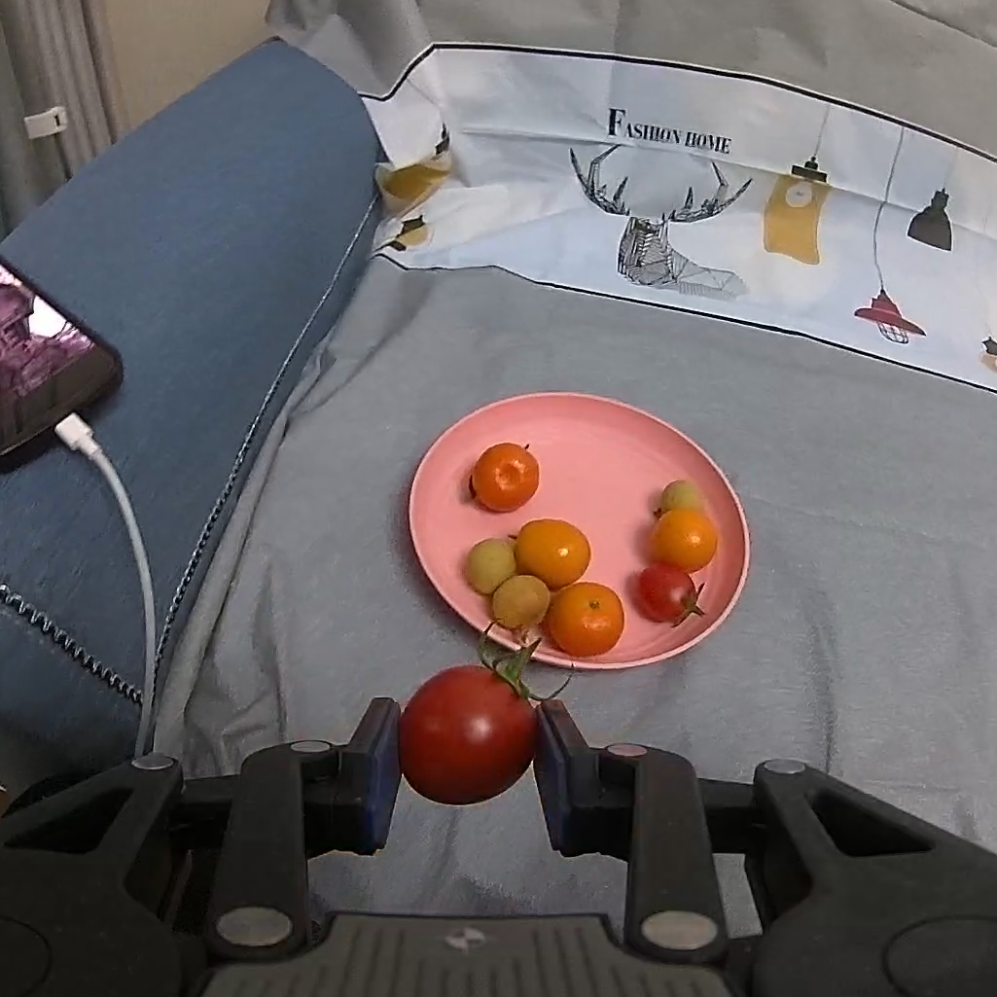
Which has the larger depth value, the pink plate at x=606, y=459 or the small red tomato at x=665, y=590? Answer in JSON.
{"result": "pink plate"}
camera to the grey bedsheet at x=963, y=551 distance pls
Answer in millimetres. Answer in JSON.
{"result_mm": 442}
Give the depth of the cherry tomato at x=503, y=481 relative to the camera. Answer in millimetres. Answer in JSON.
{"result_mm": 423}
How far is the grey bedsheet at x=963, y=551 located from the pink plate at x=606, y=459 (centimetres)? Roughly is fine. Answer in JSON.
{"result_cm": 28}
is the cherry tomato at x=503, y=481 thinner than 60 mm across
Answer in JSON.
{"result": true}
